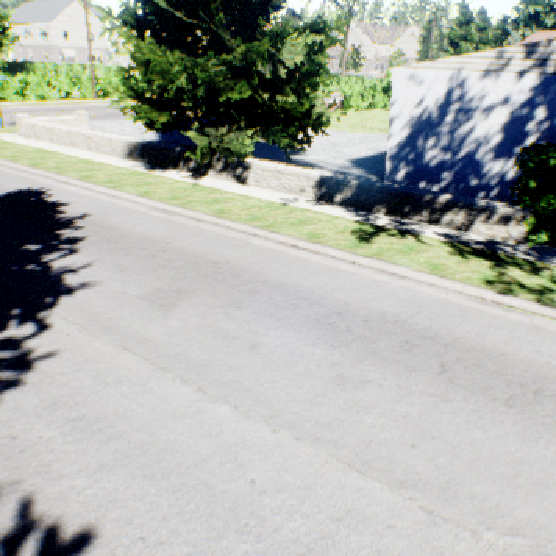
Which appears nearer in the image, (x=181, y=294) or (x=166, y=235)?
(x=181, y=294)

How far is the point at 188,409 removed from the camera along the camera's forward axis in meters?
5.51

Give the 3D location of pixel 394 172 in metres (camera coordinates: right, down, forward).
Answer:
(3.69, -3.33, 15.15)

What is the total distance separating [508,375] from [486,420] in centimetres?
101

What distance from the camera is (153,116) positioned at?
1366 centimetres

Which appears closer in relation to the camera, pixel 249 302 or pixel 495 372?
pixel 495 372

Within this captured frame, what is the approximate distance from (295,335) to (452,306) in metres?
2.61

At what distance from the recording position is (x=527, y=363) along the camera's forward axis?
622 centimetres

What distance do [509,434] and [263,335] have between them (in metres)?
3.26

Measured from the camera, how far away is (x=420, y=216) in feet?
37.0

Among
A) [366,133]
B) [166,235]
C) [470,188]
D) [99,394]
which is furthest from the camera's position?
[366,133]

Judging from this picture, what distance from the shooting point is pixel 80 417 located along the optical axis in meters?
5.44

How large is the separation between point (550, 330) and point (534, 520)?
361 centimetres

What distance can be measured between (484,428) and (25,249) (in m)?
8.51

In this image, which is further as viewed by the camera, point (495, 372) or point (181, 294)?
point (181, 294)

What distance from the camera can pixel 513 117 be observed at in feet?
40.8

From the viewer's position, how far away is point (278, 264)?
921 centimetres

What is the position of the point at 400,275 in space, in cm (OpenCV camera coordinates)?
(221, -6, 873)

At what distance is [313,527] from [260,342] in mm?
2833

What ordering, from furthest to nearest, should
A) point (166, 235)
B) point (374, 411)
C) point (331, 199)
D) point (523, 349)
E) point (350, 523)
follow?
1. point (331, 199)
2. point (166, 235)
3. point (523, 349)
4. point (374, 411)
5. point (350, 523)

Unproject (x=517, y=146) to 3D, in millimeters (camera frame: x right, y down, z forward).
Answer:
(6474, -3560, 12606)

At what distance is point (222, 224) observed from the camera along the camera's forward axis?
11194 mm

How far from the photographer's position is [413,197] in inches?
443
